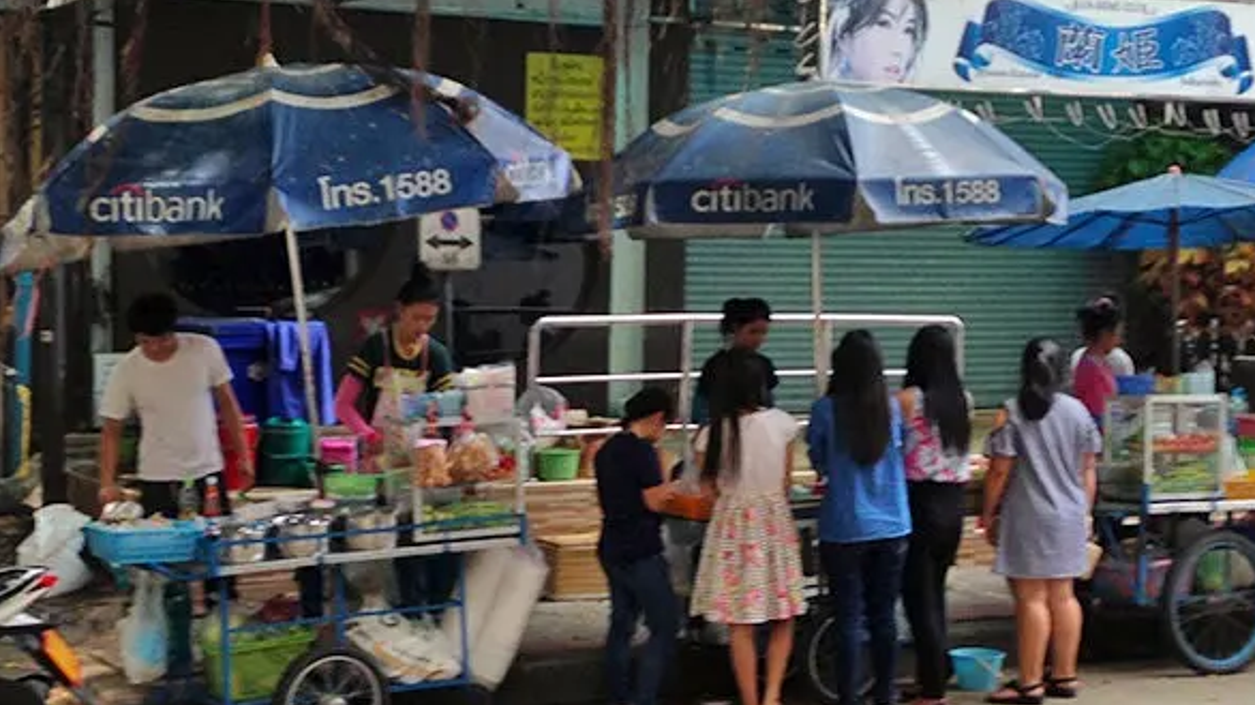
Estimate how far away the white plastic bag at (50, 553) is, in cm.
847.7
